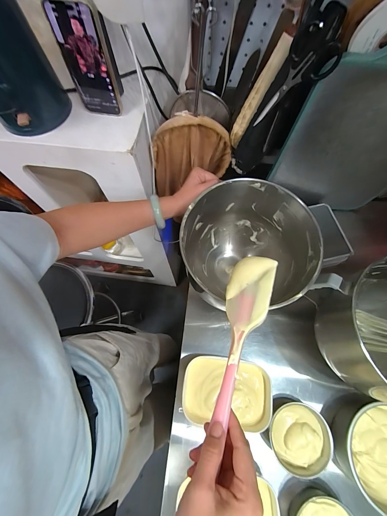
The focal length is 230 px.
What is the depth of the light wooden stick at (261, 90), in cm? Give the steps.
Opposite edges: (290, 35), (230, 144)
Physical size parallel to the image plane ~ 22.7 cm
Size in the image = sqrt((290 - 230)**2 + (144 - 35)**2) = 124 px
Distance from the camera = focal length * physical size / size in the image = 230 * 22.7 / 124 = 42.1 cm
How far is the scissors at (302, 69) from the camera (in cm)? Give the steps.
Opposite edges: (305, 23), (256, 126)
Physical size parallel to the image plane ~ 17.2 cm
Size in the image = sqrt((305 - 256)**2 + (126 - 23)**2) = 114 px
Distance from the camera = focal length * physical size / size in the image = 230 * 17.2 / 114 = 34.7 cm
